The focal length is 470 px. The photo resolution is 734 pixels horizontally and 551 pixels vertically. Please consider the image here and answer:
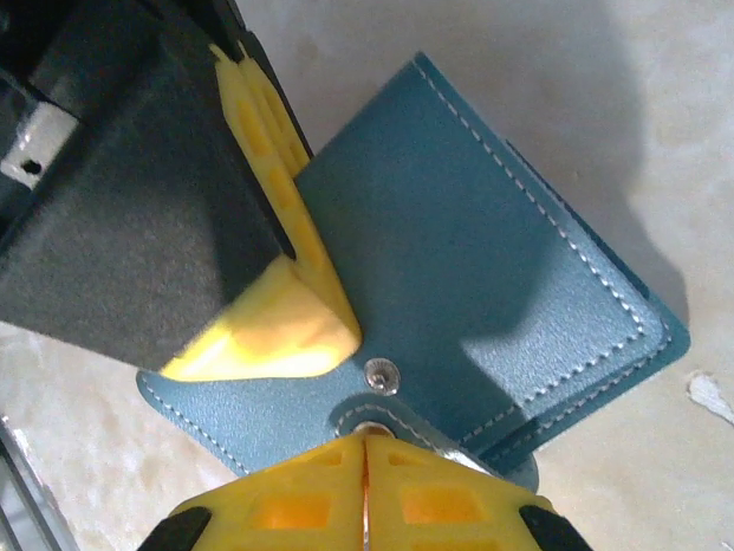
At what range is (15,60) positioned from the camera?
0.067m

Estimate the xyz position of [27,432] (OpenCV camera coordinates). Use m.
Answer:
(-0.187, 0.087, 0.252)

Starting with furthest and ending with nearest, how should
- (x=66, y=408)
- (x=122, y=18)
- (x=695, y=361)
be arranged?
(x=66, y=408), (x=695, y=361), (x=122, y=18)

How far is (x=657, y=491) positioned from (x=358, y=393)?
6.5cm

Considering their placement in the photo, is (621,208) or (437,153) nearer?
(437,153)

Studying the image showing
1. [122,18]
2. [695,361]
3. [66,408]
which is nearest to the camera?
[122,18]

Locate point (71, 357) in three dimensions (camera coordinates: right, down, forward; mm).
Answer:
(-149, 41, 230)

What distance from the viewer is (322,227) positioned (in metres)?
0.090

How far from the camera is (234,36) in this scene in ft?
0.318

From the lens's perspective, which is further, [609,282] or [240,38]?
[240,38]

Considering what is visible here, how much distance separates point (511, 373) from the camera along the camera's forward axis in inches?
3.25

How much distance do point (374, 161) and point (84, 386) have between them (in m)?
0.210

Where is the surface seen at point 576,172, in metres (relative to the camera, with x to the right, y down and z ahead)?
(0.049, -0.024, 0.108)

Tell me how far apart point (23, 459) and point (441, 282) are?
0.928ft

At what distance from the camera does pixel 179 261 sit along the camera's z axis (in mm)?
77

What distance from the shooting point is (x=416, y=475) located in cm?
7.2

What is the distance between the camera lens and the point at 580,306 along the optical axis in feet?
0.253

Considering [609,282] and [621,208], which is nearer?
[609,282]

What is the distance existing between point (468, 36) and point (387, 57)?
0.026m

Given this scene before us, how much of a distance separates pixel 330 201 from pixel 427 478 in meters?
0.051

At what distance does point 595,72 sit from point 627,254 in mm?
43

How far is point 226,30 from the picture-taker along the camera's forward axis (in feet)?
0.304

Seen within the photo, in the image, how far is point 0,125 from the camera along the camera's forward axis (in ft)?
0.246
